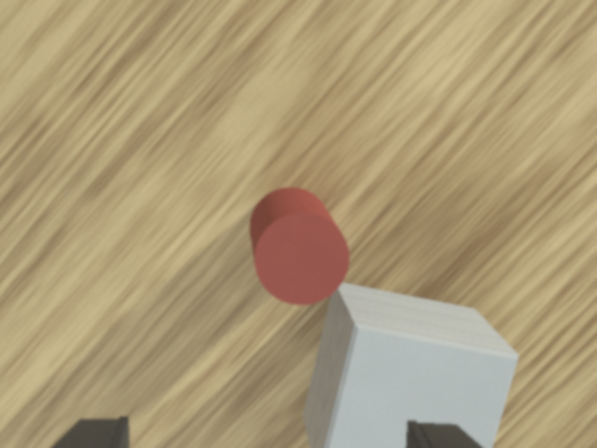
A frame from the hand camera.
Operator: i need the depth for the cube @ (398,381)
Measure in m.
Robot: Maybe 0.263 metres.
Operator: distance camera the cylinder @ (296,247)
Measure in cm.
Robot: 25.5 centimetres, roughly.
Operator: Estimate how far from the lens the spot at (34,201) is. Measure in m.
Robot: Approximately 0.292 metres.
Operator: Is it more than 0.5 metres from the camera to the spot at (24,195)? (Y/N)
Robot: N
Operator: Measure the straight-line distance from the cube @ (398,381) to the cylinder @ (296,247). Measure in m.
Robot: roughly 0.049 metres
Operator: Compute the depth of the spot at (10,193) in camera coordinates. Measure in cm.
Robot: Roughly 29.1 centimetres from the viewpoint.
